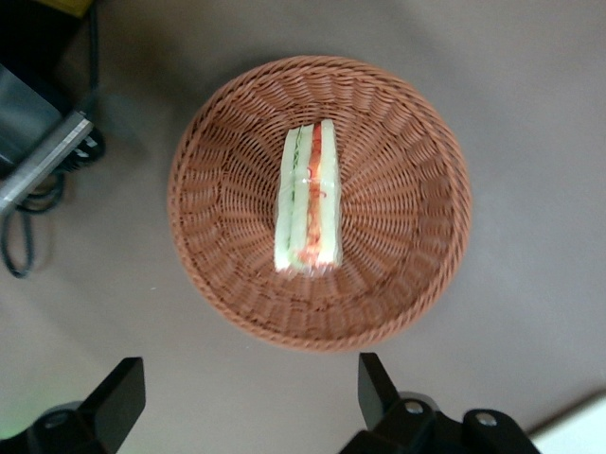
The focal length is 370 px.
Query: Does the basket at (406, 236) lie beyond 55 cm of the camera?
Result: No.
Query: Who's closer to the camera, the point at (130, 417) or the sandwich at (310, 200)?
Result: The point at (130, 417).
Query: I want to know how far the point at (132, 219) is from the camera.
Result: Approximately 43.8 cm.
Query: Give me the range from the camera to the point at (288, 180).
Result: Approximately 32.4 cm.
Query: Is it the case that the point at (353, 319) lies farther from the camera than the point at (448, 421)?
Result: Yes.
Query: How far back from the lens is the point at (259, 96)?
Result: Approximately 34.5 cm.
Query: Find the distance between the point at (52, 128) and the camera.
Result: Approximately 35.1 cm.
